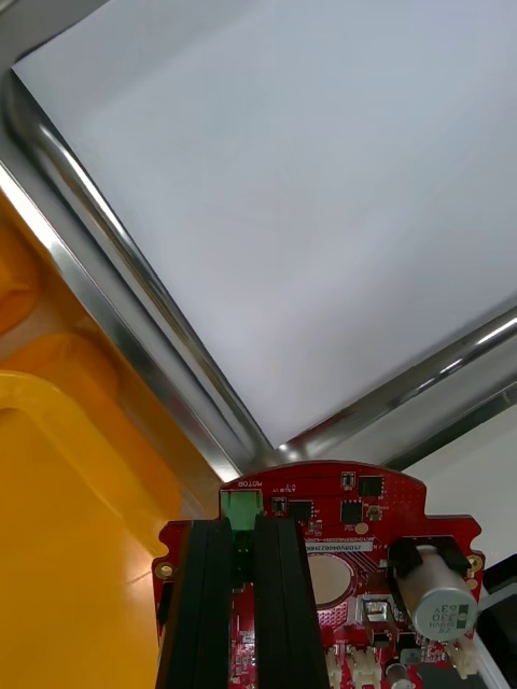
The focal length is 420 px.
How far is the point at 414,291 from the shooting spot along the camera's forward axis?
21.5 cm

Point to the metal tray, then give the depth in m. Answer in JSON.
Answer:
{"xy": [119, 280], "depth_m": 0.186}

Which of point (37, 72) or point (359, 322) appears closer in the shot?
point (37, 72)

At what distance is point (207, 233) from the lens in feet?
0.642

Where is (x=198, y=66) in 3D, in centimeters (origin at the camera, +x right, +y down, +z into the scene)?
(-2.1, -11.1, 17.4)

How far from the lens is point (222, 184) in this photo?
0.622ft

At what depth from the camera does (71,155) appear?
17.9 cm

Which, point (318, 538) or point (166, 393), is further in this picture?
point (166, 393)

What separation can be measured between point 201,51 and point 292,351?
0.140m

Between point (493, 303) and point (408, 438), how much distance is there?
85 millimetres

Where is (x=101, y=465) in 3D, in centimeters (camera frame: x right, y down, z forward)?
(-5.3, 4.8, 15.4)

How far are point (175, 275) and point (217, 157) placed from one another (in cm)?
5.6

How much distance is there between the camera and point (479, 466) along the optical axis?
0.255m

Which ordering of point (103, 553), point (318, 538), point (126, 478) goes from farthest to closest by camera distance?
point (103, 553)
point (126, 478)
point (318, 538)

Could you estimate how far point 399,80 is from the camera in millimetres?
184

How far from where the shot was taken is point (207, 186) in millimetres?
189

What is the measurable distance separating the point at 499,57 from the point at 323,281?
0.124 metres

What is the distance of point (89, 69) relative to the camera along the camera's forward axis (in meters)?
0.170
